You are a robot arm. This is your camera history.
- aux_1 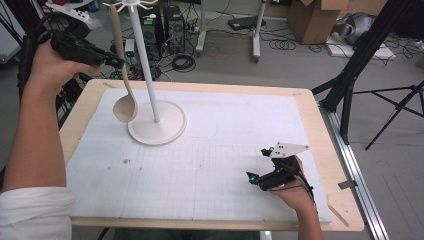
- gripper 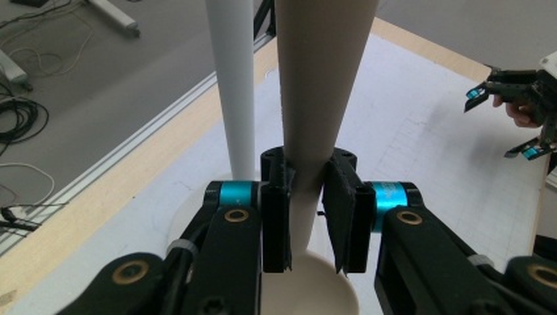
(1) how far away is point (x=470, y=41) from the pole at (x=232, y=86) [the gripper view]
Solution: About 2.033 m
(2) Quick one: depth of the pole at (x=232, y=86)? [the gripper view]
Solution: About 0.136 m
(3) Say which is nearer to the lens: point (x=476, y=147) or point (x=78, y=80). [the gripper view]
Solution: Point (x=476, y=147)
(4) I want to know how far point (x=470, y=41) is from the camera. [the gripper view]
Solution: About 1.668 m
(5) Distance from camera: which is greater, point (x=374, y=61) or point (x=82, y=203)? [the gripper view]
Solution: Point (x=374, y=61)
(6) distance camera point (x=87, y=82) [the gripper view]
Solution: About 1.370 m
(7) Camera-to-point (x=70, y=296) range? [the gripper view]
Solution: About 0.332 m
